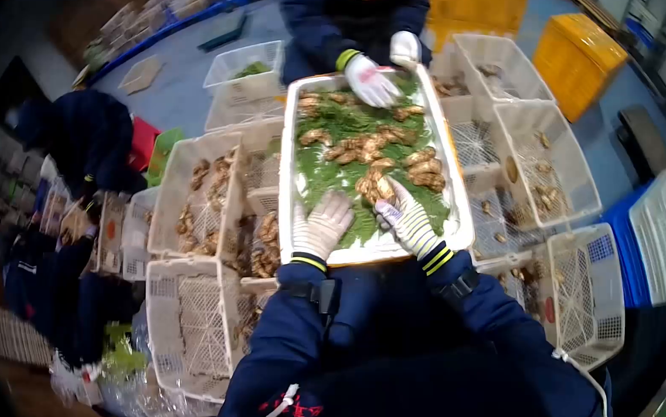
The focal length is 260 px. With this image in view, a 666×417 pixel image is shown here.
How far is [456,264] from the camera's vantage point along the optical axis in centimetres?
39.2

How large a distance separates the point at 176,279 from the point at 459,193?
3.487ft

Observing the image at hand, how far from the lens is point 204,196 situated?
1.029 m

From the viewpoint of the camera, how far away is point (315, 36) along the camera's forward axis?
0.613 m

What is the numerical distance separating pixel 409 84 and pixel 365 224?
47.6 cm

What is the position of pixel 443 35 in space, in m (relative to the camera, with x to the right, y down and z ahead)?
(0.639, -1.021, 1.180)

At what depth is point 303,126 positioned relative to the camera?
2.453 feet

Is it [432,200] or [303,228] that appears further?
[432,200]

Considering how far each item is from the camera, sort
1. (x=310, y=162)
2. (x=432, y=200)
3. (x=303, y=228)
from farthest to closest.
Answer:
(x=310, y=162) > (x=432, y=200) > (x=303, y=228)

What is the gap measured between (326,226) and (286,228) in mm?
110

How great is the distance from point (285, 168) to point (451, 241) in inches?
17.76

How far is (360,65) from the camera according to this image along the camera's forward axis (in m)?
0.605

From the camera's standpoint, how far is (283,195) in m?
0.640

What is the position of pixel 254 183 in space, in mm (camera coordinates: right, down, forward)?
(-383, -120, 1229)

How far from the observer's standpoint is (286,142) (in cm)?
70.0

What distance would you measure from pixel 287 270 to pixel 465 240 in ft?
1.281

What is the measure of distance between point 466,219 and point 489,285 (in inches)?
7.87

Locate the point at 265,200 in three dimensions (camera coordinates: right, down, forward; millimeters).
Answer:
(-299, -33, 1121)

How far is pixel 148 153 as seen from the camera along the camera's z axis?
4.378 ft

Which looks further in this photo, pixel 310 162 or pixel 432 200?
pixel 310 162

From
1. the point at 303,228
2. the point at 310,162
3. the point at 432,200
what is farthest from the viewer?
the point at 310,162

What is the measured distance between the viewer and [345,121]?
0.722 m
